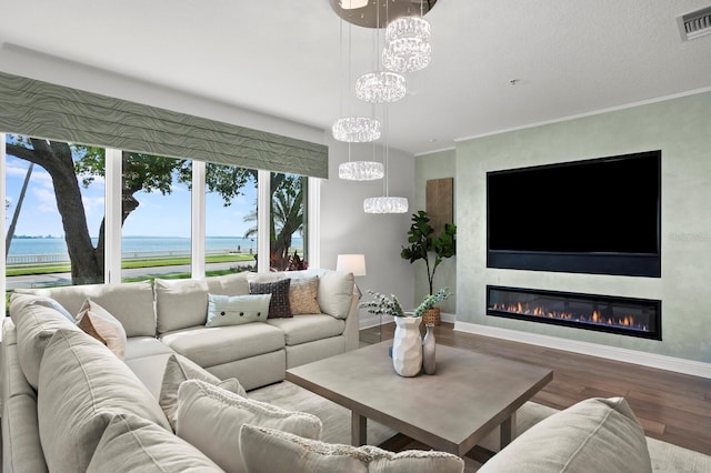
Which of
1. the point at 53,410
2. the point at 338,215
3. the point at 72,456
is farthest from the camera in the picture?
the point at 338,215

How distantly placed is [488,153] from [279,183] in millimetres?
2656

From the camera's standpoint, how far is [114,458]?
2.17 feet

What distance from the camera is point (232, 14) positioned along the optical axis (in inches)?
90.8

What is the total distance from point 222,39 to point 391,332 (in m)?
3.77

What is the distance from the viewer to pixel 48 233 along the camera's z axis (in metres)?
3.06

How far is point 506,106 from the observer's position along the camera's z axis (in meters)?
3.85

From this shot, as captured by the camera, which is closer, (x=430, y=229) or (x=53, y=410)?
(x=53, y=410)

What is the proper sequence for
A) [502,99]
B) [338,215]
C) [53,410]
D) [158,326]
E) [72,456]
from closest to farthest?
[72,456] < [53,410] < [158,326] < [502,99] < [338,215]

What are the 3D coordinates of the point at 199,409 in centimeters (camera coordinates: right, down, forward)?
(-37, 41, 91)

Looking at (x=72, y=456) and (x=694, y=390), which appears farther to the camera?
(x=694, y=390)

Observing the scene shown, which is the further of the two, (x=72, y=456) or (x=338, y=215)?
(x=338, y=215)

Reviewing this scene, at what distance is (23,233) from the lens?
295 centimetres

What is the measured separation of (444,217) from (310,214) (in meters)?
2.12

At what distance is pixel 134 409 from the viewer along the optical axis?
850mm

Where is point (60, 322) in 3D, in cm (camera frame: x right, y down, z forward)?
(-116, 34, 150)

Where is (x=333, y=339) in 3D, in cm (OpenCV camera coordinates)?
(-21, 99, 364)

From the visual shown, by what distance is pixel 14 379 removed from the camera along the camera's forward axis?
4.19 ft

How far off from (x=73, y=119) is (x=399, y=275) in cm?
440

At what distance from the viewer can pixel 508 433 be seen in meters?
2.05

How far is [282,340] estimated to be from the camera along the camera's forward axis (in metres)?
3.21

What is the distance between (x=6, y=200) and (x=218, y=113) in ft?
6.07

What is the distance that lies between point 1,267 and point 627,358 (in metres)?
5.55
